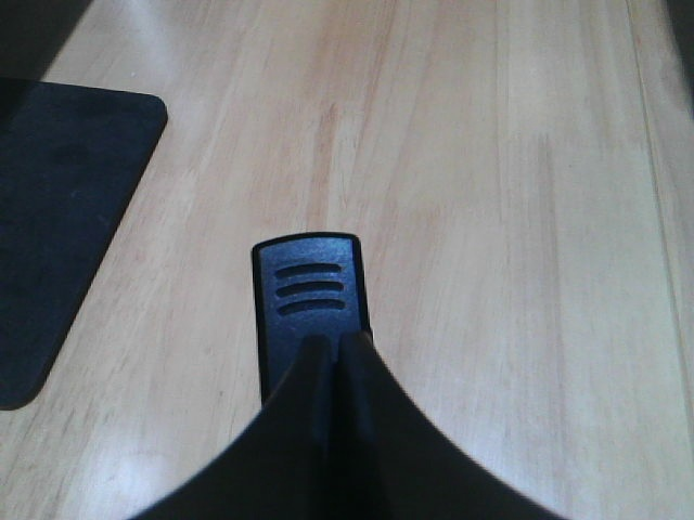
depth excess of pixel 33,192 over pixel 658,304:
0.054 metres
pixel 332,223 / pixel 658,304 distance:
0.148 metres
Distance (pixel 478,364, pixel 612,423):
0.052 metres
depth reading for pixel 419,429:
0.079 metres
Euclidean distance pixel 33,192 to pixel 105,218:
0.047 metres
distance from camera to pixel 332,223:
0.264 metres
